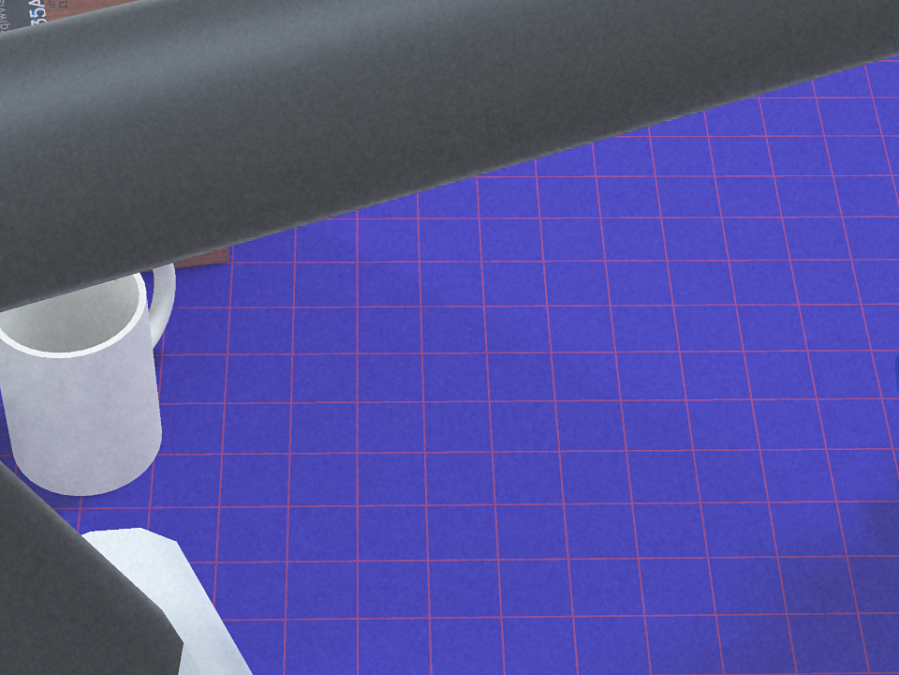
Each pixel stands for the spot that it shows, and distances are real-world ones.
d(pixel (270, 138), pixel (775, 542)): 47.4 cm
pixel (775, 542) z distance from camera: 97.9 cm
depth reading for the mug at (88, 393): 94.0 cm
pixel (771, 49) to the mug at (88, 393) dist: 40.5 cm
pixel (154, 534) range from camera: 79.5 cm
